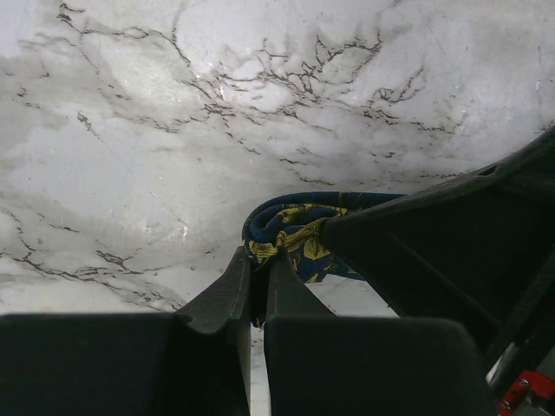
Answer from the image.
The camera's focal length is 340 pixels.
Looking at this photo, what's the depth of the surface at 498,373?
Its depth is about 9.6 centimetres.

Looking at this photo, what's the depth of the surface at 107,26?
Its depth is about 15.1 centimetres.

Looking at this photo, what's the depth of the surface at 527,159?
Its depth is about 8.2 centimetres.

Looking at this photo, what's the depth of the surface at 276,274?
Its depth is about 11.0 centimetres.

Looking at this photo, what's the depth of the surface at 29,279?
Its depth is about 17.1 centimetres.

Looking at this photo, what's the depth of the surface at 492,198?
Its depth is about 9.6 centimetres.

